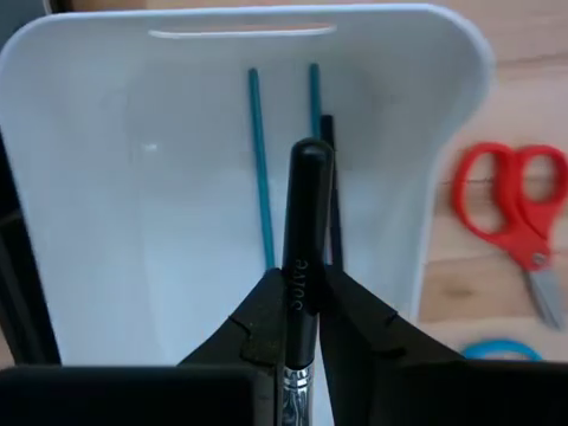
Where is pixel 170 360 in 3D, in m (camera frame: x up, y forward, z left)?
(-0.091, 0.232, 0.070)

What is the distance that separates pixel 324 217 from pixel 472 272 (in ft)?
0.52

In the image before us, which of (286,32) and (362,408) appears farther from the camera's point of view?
(286,32)

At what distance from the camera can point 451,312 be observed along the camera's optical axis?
23.0cm

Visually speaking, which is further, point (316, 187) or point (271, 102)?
point (271, 102)

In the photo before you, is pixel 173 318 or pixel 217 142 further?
pixel 173 318

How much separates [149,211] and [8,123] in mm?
88

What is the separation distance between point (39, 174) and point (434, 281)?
201mm

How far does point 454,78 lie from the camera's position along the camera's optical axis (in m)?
0.18

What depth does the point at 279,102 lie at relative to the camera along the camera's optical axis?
0.18 m

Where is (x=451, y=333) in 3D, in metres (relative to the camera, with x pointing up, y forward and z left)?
(-0.072, 0.235, -0.100)

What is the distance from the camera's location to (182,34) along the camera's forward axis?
0.17m

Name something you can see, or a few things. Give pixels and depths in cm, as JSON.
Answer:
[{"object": "black pen", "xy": [304, 213], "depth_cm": 9.6}]

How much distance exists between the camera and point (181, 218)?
7.95 inches

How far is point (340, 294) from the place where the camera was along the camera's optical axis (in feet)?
0.28

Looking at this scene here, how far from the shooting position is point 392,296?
0.22 m

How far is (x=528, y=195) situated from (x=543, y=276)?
0.05 metres

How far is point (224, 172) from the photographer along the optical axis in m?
0.19
